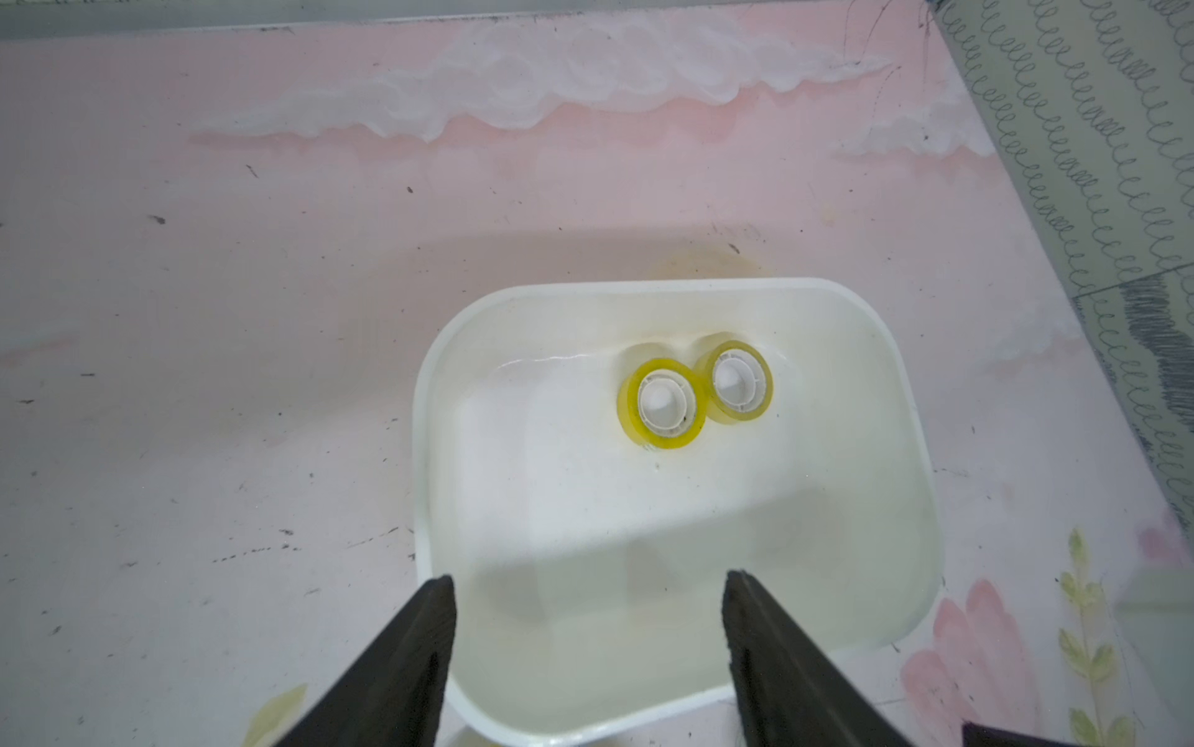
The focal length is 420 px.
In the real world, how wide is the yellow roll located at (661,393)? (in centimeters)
Roughly 4.9 cm

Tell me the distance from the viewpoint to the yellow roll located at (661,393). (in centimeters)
Roughly 25.0 cm

